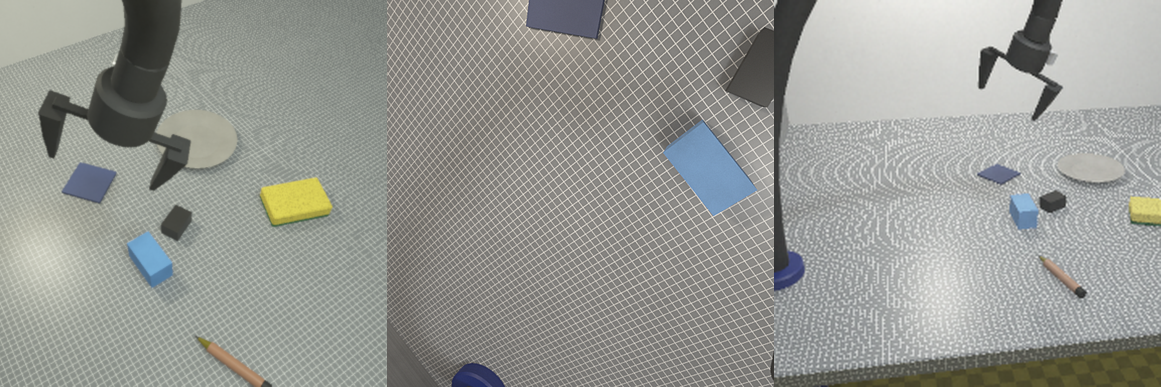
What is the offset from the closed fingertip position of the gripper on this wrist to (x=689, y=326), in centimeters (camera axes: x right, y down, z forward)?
(11.9, 10.0, 25.1)

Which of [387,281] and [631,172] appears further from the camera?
[387,281]

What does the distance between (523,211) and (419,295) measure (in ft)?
0.807

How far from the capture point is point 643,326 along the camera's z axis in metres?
0.358

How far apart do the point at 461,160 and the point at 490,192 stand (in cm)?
5.3

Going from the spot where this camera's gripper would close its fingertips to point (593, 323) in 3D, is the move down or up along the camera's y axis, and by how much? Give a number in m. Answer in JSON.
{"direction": "down", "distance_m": 0.113}

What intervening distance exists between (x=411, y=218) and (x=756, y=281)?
43.0cm

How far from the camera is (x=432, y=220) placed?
1.392 feet

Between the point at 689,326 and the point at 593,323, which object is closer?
the point at 689,326

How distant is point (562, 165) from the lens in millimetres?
337

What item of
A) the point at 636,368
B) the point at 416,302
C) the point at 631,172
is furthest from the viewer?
the point at 416,302

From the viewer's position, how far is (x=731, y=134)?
0.898 feet

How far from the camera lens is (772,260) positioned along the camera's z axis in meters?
0.291

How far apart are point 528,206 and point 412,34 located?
234mm

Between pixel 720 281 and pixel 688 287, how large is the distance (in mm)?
32

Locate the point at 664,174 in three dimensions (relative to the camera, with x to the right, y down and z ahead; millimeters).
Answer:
(81, -18, 303)

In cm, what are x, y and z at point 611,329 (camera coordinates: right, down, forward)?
(3.7, 16.3, 37.4)

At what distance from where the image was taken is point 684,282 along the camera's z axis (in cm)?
32.6

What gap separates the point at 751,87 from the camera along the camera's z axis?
0.237m

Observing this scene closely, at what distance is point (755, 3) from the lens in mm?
243

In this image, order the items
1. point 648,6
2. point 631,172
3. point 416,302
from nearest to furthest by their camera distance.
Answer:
point 648,6 → point 631,172 → point 416,302

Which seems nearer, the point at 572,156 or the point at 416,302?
the point at 572,156

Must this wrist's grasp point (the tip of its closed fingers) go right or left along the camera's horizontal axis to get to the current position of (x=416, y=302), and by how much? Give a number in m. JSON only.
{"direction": "left", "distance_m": 0.251}

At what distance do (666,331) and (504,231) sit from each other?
222mm

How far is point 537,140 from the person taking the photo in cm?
33.9

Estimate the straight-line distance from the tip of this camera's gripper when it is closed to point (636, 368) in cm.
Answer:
34.2

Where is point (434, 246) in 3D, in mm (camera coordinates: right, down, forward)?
(-204, 74, 437)
